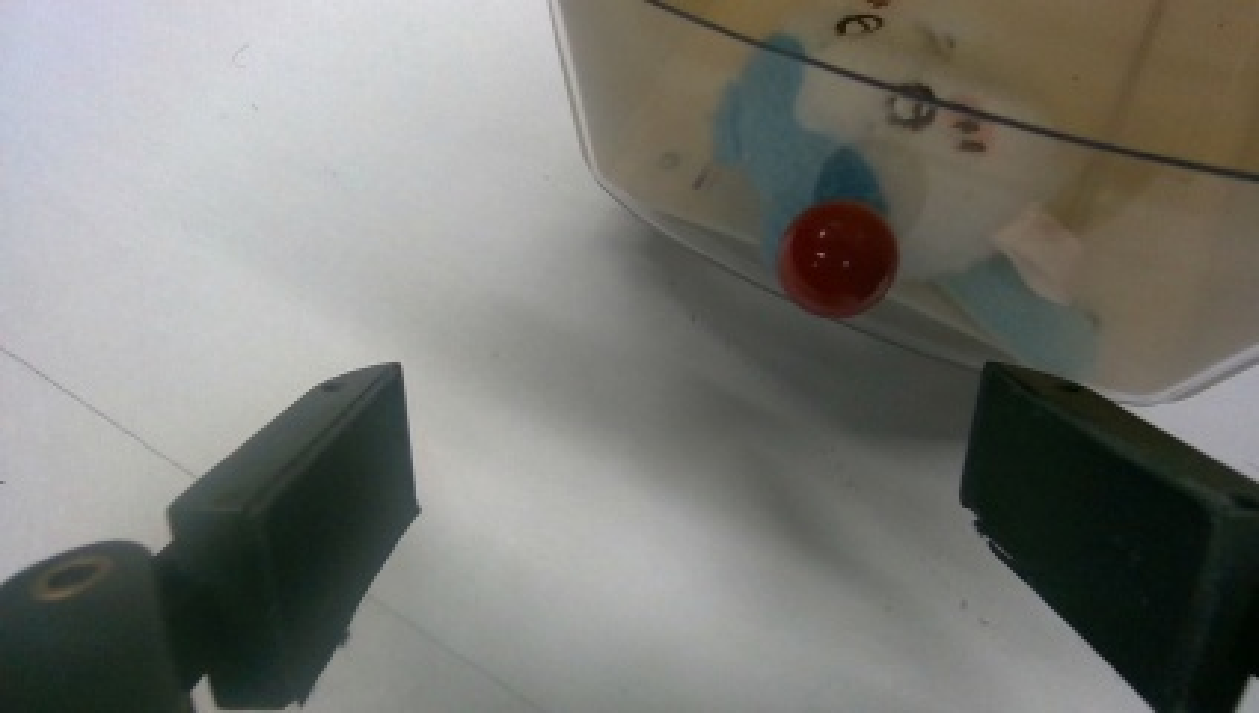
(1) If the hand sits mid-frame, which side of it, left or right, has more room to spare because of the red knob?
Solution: left
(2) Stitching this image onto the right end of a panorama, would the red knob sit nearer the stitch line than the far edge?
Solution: no
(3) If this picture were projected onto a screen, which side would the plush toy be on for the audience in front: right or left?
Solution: right
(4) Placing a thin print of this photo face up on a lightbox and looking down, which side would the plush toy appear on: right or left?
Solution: right
